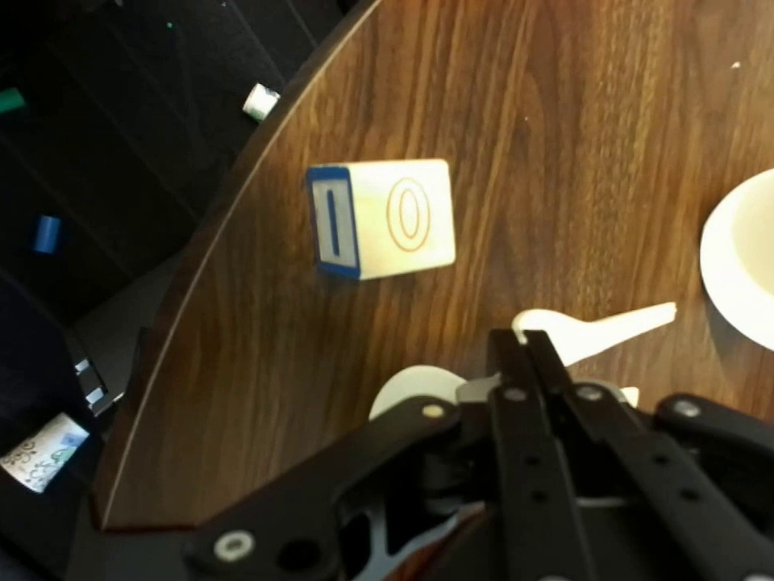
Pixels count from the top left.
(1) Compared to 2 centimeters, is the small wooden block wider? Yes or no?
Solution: Yes.
